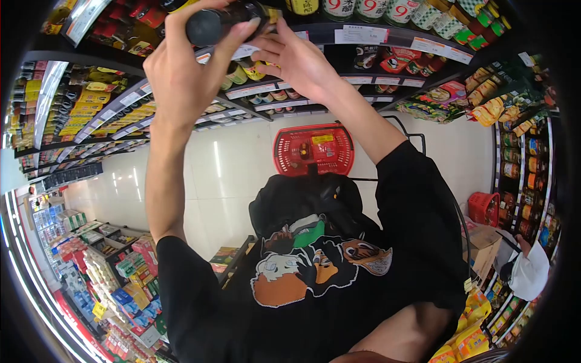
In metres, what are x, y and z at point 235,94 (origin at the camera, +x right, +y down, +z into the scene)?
(-0.175, -0.298, 0.619)

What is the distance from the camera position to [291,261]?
28.2cm

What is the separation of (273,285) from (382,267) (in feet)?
0.544

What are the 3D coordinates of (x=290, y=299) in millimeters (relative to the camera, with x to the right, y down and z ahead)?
(8, 158, 202)

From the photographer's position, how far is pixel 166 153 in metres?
0.191

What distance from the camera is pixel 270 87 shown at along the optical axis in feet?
1.987

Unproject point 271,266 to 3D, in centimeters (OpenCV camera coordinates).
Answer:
(-2.0, 14.5, 27.3)

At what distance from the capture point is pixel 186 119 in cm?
16.8

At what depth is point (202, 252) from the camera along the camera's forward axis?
146.8cm

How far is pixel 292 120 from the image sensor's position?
1302mm

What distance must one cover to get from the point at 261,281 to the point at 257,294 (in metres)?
0.026

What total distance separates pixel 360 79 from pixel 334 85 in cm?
41.0

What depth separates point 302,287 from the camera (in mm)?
216

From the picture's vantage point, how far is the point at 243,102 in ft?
2.762

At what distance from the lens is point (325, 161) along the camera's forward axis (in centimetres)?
126.9
